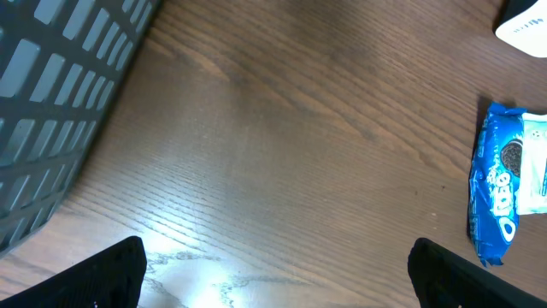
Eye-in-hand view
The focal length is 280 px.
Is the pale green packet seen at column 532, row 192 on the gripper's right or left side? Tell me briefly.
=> Right!
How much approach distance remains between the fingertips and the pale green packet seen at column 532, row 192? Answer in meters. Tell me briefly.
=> 0.218 m more.
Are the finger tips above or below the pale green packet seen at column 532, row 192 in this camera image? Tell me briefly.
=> The finger tips appear below the pale green packet seen at column 532, row 192 in the camera image.
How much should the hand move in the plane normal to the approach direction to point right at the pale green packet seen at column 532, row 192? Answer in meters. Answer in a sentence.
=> It's 0.322 m right and 0.122 m down in the gripper's frame.
